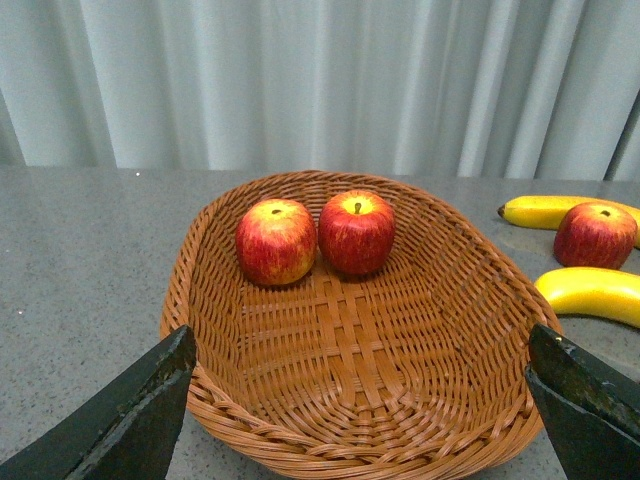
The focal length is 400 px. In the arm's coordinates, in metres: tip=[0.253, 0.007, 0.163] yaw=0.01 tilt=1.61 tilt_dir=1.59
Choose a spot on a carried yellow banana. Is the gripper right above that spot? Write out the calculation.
Carried yellow banana: at (530, 210)
Where the gripper would land: below the image
Offset right in the image: about 0.246 m
Offset up in the image: about 0.358 m
Image right, in the arm's axes = (cos(yaw), sin(yaw)) = (cos(0.01), sin(0.01)) = (1.000, 0.010)
Image up, in the arm's axes = (-sin(yaw), cos(yaw)) = (-0.010, 1.000)
Move = offset right * image right + offset up * image up = 0.246 * (1.000, 0.010) + 0.358 * (-0.010, 1.000) = (0.242, 0.360) m
Target = tip + move = (0.253, 0.007) + (0.242, 0.360) = (0.495, 0.367) m
Length of the move = sqrt(0.242^2 + 0.360^2) = 0.434 m
Lined up (within 0.02 m)? 0.434 >= 0.02, so no
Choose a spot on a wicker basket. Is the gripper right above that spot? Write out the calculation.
Wicker basket: at (385, 374)
Where the gripper would land: below the image
Offset right in the image: about 0.040 m
Offset up in the image: about 0.115 m
Image right, in the arm's axes = (cos(yaw), sin(yaw)) = (cos(0.01), sin(0.01)) = (1.000, 0.010)
Image up, in the arm's axes = (-sin(yaw), cos(yaw)) = (-0.010, 1.000)
Move = offset right * image right + offset up * image up = 0.040 * (1.000, 0.010) + 0.115 * (-0.010, 1.000) = (0.039, 0.115) m
Target = tip + move = (0.253, 0.007) + (0.039, 0.115) = (0.292, 0.122) m
Length of the move = sqrt(0.039^2 + 0.115^2) = 0.121 m
Lined up (within 0.02 m)? 0.121 >= 0.02, so no
